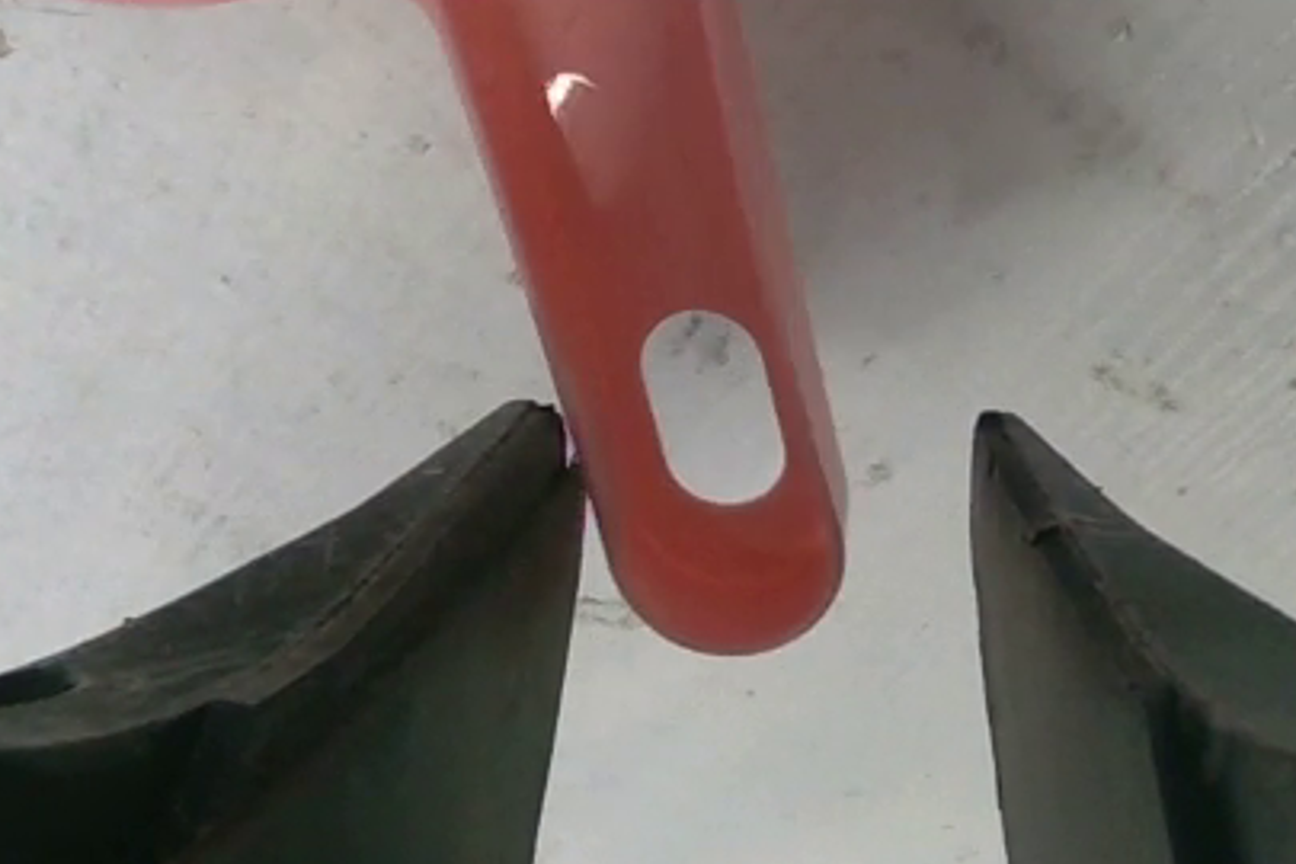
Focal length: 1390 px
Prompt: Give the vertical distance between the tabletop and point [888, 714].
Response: It's 0.0 centimetres up.

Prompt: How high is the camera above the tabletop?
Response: The camera is at 15.4 centimetres.

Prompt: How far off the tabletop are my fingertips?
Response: I'd estimate 3.8 centimetres.

